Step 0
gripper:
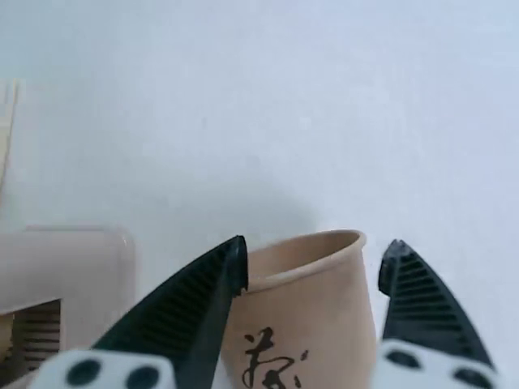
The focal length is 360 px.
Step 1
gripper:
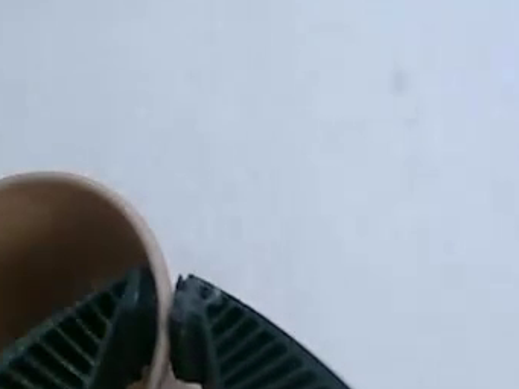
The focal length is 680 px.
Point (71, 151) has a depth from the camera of 357 mm.
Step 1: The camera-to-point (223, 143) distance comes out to 377 mm.
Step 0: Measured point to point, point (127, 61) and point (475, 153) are 208 mm apart.
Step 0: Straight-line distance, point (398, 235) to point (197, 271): 127 mm.
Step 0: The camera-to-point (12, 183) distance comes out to 212 mm.
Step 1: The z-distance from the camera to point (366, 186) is 386 mm.
